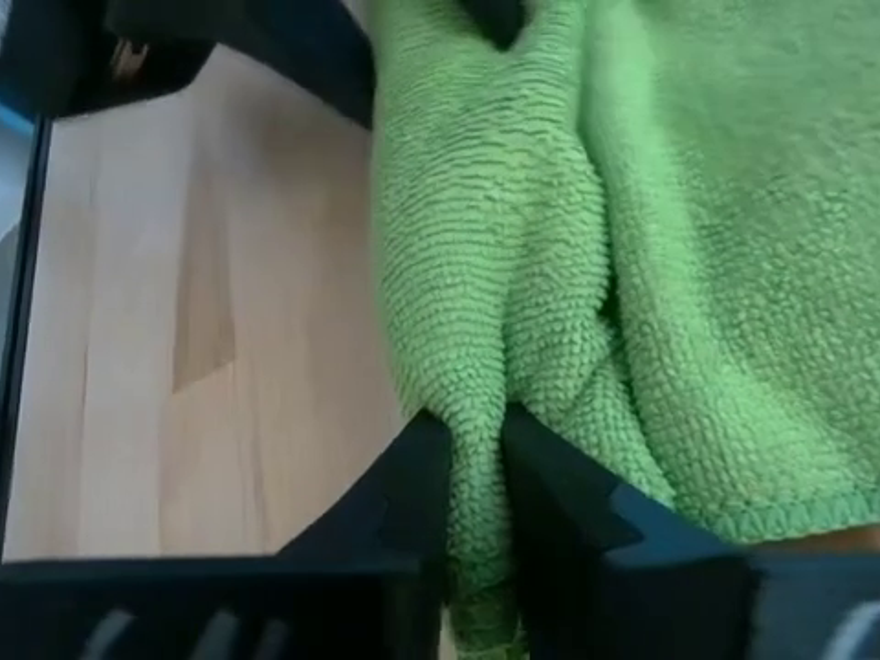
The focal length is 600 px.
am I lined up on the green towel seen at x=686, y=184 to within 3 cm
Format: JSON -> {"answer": false}
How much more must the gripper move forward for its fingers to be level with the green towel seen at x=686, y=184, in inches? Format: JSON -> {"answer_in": 0.6}
